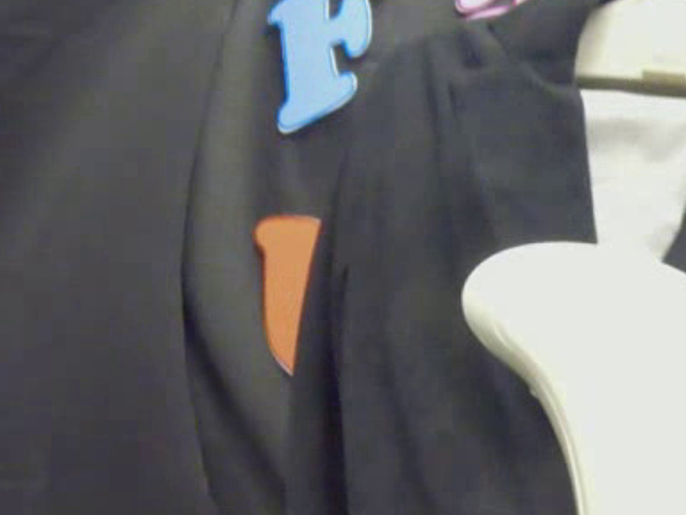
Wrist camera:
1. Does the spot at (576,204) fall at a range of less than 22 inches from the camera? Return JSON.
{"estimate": true}
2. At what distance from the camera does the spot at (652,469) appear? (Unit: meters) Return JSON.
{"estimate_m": 0.108}
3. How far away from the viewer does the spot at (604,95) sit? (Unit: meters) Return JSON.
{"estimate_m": 0.310}
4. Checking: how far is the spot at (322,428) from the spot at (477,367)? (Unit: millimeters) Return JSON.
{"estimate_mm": 140}
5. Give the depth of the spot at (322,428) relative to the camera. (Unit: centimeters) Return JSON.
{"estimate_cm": 39.8}
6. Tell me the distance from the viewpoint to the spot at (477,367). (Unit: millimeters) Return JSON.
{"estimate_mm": 314}
